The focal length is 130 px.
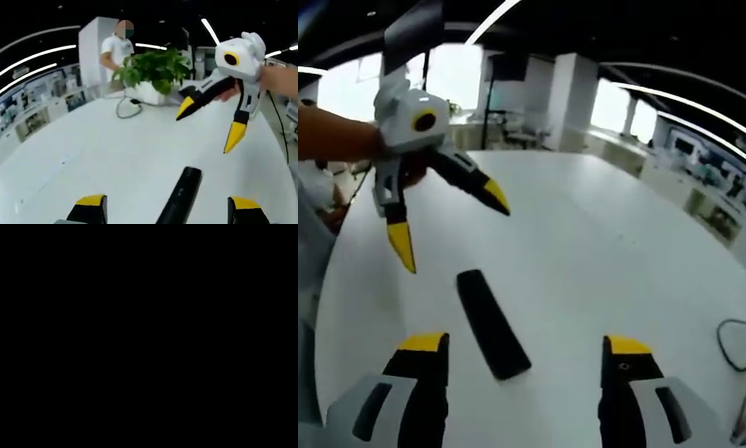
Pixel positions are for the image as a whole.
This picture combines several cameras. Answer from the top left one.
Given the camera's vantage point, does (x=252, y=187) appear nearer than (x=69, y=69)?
Yes

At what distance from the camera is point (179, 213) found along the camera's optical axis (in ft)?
0.493

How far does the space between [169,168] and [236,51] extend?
0.260 meters

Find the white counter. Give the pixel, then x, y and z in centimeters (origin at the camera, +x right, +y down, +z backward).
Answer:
(78, 159), at (-22.3, 13.1, -33.0)

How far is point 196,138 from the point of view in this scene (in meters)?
0.349

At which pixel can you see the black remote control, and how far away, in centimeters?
(178,202), 16.8 centimeters

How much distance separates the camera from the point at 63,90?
2.266m

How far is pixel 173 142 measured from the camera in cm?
35.0

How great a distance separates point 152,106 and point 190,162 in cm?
42.0

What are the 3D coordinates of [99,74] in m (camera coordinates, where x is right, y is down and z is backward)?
(-0.923, -0.716, -2.166)

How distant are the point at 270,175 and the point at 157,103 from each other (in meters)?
0.546

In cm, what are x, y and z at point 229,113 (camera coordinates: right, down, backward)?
(35.0, -0.3, -47.9)

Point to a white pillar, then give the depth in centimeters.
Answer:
[92, 44], 206.7 centimeters

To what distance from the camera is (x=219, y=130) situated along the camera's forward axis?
0.372 meters

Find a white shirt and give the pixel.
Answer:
[115, 50]

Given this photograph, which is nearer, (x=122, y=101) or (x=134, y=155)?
(x=134, y=155)

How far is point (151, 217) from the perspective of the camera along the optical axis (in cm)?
15.7

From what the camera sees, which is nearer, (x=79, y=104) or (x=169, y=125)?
(x=169, y=125)

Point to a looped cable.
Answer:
(128,107)

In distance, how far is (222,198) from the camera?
0.161 m

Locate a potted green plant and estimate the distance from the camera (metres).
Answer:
[153, 71], 0.538 metres

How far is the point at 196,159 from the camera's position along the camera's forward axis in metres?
0.269

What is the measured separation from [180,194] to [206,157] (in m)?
0.127
